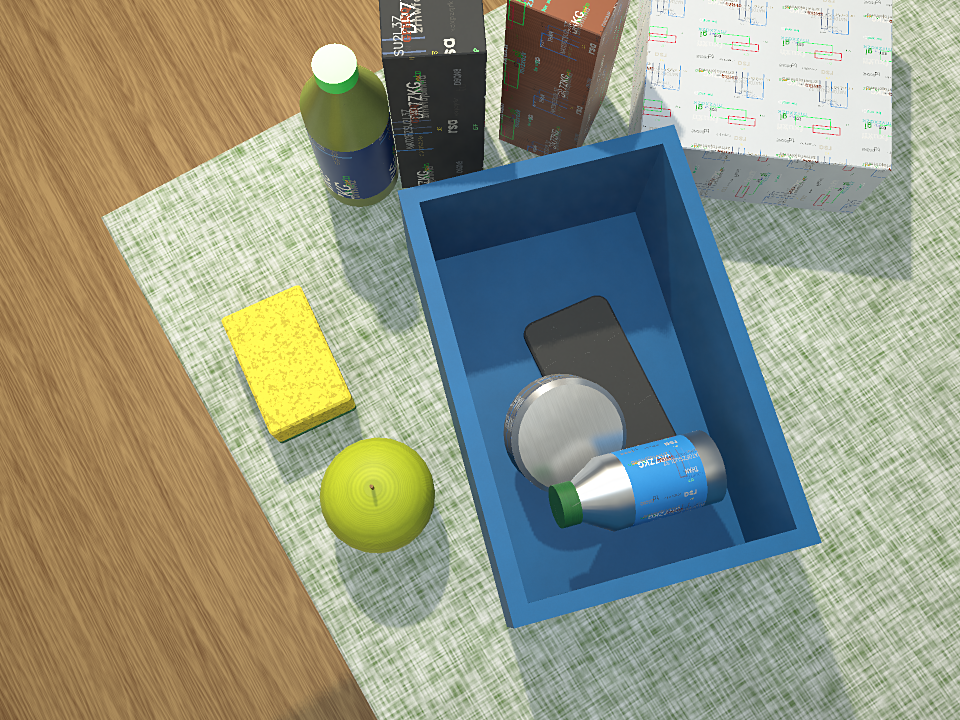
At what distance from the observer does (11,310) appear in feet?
4.981

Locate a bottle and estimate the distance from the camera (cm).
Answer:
(642, 484), 63.9 cm

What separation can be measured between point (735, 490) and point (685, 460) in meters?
0.081

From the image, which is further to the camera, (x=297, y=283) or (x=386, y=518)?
(x=297, y=283)

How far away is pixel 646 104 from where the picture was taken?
0.724 metres

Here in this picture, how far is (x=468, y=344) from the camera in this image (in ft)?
2.473

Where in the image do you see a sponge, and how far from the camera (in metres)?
(288, 364), 0.712 metres

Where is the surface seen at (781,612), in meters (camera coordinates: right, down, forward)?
(0.222, 0.186, 0.706)

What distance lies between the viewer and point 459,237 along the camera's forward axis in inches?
29.04

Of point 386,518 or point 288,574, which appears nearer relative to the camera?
point 386,518

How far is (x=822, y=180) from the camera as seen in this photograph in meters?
0.739

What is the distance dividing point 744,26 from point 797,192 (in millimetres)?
135

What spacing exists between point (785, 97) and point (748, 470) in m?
0.285

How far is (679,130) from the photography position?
28.29 inches

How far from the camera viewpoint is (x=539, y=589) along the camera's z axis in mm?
706

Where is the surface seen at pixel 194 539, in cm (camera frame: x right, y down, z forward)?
(-42.5, 26.7, 142.9)

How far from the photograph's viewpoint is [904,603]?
0.709m

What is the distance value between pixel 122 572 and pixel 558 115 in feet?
3.388

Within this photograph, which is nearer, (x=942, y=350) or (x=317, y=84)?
(x=317, y=84)
